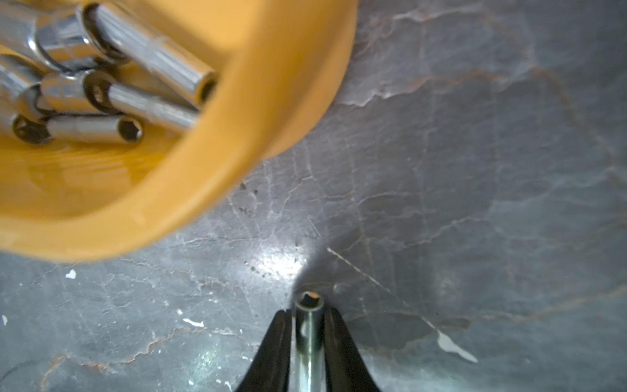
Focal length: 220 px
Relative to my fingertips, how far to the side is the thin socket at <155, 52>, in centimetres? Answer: Best guess: 5.4cm to the left.
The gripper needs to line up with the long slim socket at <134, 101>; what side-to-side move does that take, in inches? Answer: Something like 2.8in to the left.
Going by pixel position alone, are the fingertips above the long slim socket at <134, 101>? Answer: No.
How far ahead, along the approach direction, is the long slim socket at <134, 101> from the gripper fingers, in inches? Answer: Looks like 1.2in.
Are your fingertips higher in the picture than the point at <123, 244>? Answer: No.
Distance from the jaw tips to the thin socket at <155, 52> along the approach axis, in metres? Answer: About 0.026m.
